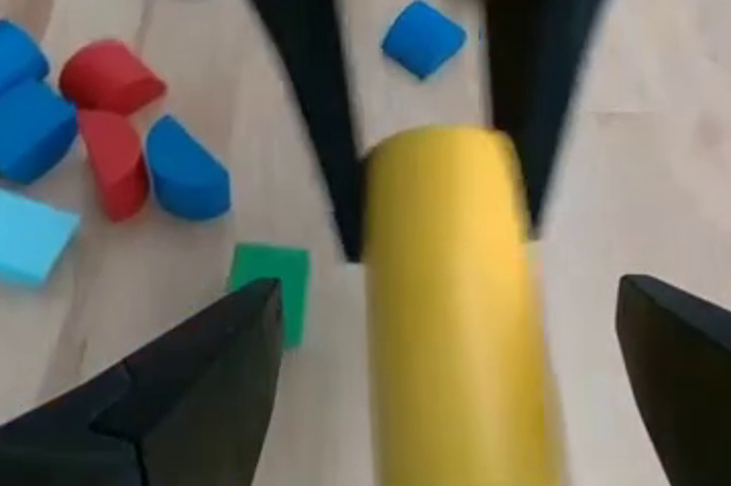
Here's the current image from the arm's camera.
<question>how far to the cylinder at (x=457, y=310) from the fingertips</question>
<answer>The cylinder at (x=457, y=310) is 0.6 cm away.</answer>
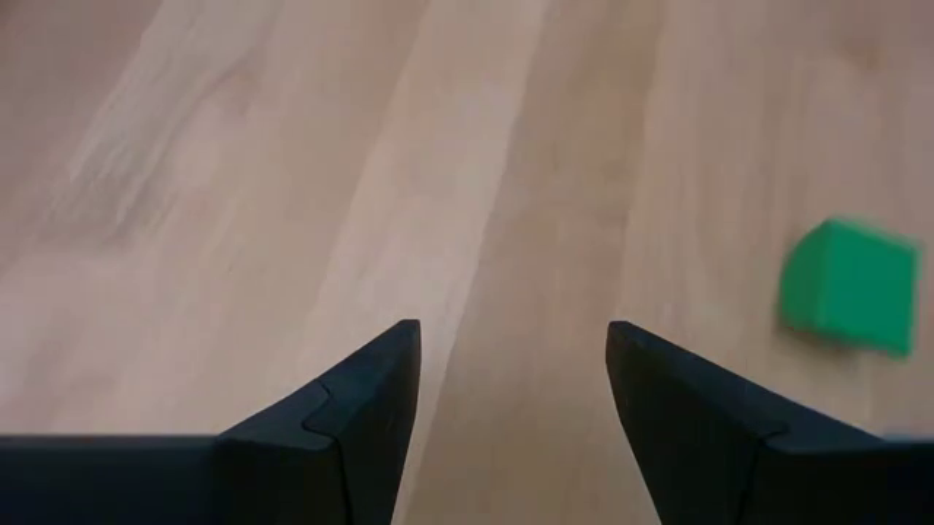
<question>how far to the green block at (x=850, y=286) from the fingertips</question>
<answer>The green block at (x=850, y=286) is 11.4 cm away.</answer>
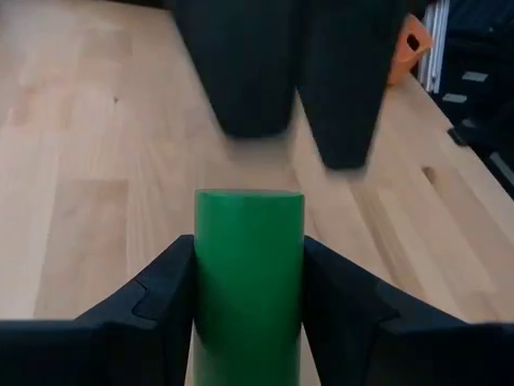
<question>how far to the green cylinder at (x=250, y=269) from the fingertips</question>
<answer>The green cylinder at (x=250, y=269) is 3.0 cm away.</answer>
